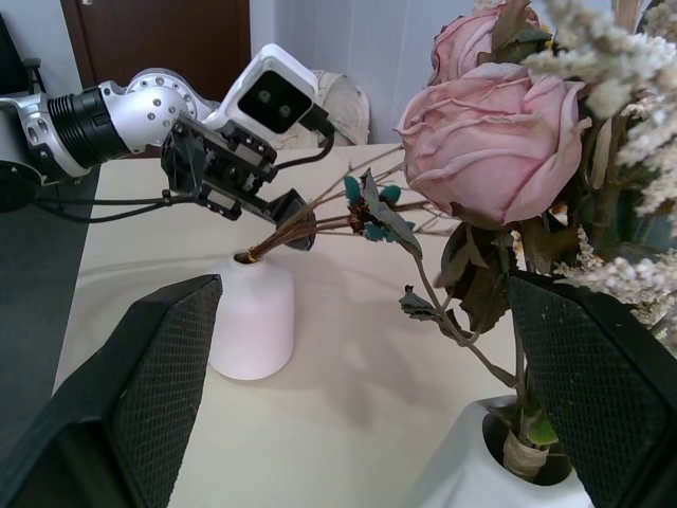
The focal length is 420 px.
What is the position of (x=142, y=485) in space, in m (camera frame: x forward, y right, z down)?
(0.062, -0.029, 0.035)

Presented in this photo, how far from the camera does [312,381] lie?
0.365 metres

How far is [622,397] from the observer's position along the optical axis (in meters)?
0.063

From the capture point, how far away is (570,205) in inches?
4.25

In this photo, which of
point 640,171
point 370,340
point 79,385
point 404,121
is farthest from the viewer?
point 370,340

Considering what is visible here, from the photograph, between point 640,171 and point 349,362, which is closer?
point 640,171

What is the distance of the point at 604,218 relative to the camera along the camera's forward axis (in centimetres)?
10.1

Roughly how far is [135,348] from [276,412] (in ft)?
0.972

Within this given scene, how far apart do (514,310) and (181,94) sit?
1.002 ft

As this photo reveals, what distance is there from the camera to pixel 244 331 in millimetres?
316

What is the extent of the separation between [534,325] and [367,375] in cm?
30.0

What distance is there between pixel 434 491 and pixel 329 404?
0.564 feet

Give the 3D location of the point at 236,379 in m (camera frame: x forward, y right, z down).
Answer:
(0.362, -0.084, 0.108)

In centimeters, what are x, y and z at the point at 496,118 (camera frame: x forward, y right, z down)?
(10.3, 4.1, -3.4)

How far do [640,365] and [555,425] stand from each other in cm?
2.6

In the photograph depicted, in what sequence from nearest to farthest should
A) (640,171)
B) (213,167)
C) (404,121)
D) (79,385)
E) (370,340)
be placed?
(79,385)
(640,171)
(404,121)
(213,167)
(370,340)

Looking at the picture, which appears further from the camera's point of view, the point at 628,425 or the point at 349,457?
the point at 349,457

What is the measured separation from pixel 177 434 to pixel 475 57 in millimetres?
125

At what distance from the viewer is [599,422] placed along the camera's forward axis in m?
0.068

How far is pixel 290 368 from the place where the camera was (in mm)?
374

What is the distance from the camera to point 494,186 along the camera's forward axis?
0.104 m

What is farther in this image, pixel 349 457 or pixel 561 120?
pixel 349 457

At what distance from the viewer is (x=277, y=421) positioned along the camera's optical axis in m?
0.330
